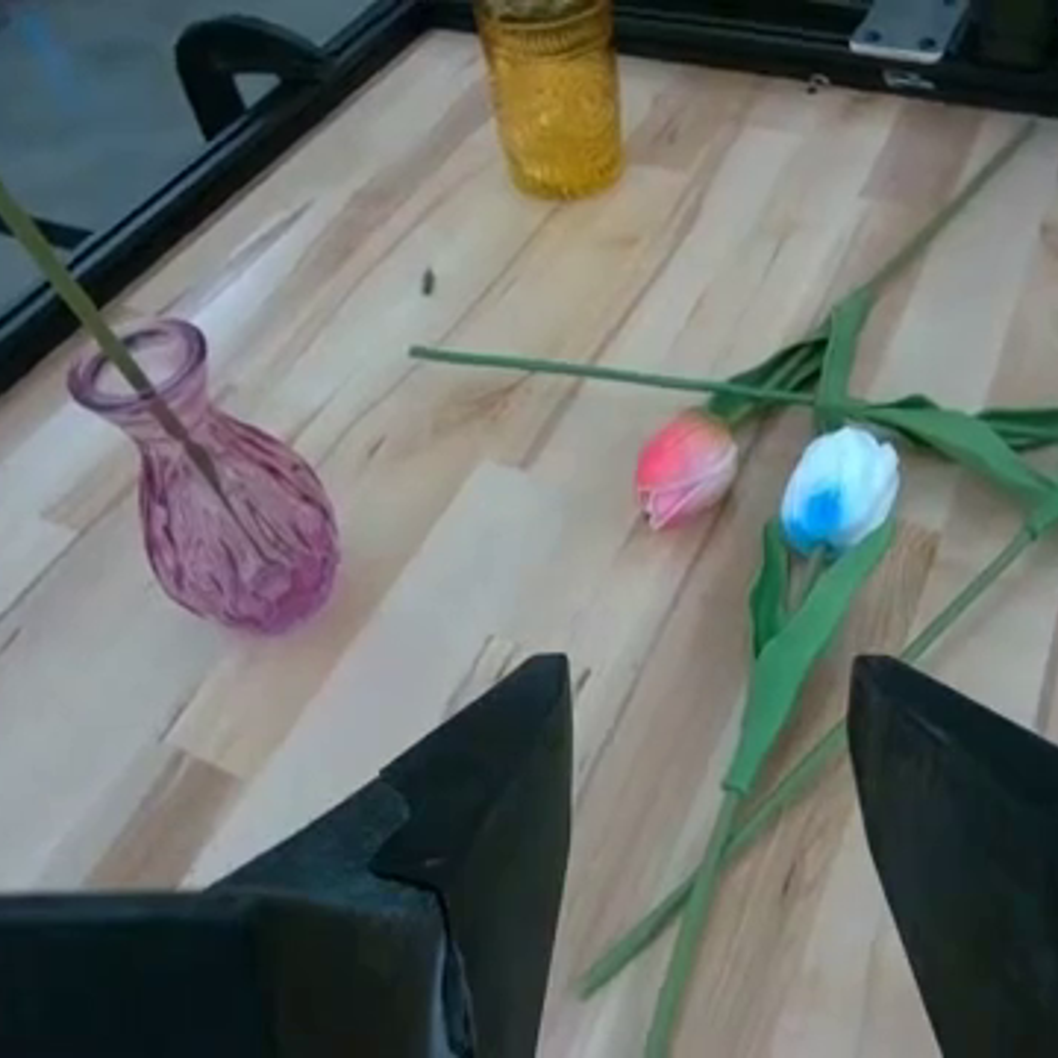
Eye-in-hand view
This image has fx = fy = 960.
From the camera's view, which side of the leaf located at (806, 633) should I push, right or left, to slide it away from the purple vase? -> left
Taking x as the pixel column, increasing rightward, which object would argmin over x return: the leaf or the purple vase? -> the purple vase
